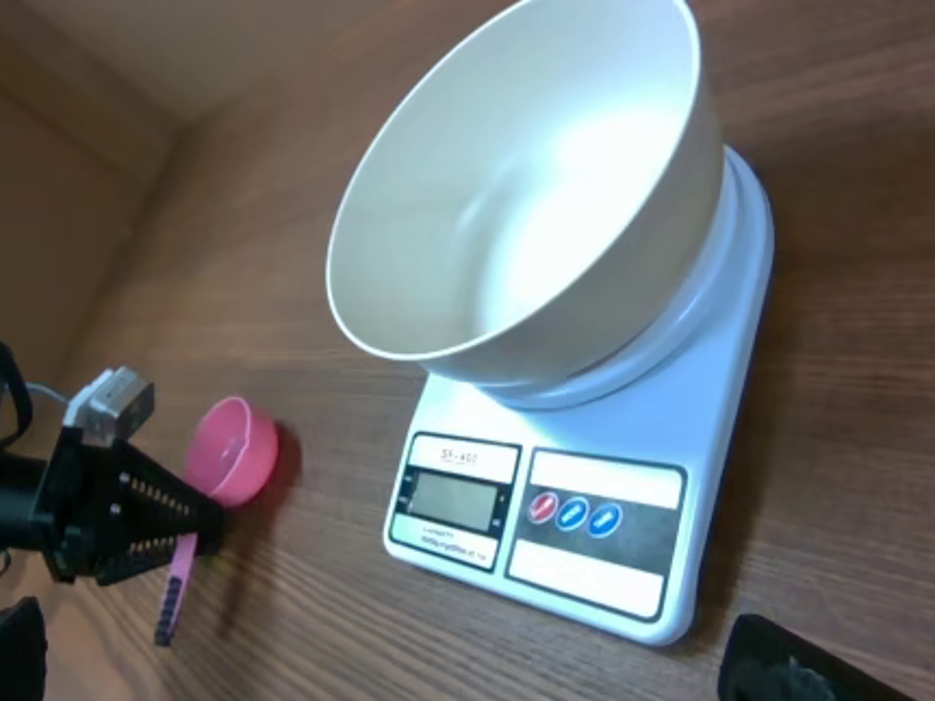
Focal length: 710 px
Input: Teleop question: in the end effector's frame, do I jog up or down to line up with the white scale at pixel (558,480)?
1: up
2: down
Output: 2
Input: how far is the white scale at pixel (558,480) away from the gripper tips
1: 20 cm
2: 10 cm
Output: 1
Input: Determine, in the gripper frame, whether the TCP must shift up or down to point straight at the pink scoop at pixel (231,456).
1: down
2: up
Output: 1
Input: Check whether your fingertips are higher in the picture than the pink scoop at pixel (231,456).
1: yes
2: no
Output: 2
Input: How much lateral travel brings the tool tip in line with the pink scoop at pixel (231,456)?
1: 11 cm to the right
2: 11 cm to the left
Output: 2
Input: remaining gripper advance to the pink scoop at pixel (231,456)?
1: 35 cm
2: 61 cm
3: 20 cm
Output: 1
